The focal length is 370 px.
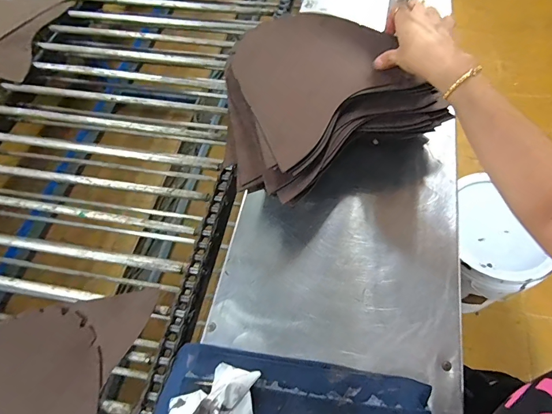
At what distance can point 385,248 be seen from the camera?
1.577 feet

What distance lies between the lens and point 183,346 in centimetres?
46.5

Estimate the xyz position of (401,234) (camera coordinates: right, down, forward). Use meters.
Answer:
(0.172, 0.038, 0.496)

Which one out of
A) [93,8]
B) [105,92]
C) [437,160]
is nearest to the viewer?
[437,160]

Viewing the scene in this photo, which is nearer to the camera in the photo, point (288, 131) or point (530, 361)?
point (288, 131)

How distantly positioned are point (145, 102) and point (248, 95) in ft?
0.869

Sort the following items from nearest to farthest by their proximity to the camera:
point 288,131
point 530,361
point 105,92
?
point 288,131, point 105,92, point 530,361

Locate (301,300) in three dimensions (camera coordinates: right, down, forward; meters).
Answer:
(0.032, 0.115, 0.457)

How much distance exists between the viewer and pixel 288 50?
52.7 centimetres

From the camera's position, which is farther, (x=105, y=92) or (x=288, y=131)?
(x=105, y=92)

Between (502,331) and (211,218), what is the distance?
98.5 cm

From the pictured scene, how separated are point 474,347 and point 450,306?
2.536 ft

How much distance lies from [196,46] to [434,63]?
1.637ft

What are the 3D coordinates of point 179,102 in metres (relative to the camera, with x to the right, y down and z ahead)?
(-0.164, -0.181, 0.663)

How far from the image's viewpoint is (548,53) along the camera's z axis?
159.4cm

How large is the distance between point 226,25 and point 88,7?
1.091ft

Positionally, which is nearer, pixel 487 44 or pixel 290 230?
pixel 290 230

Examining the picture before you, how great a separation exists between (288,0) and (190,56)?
0.253 m

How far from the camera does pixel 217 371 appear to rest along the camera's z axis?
1.390 feet

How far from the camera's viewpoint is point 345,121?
480 millimetres

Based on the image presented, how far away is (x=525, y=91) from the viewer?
152.7 centimetres

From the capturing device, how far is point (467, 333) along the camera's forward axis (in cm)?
107.7

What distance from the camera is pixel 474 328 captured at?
42.49 inches
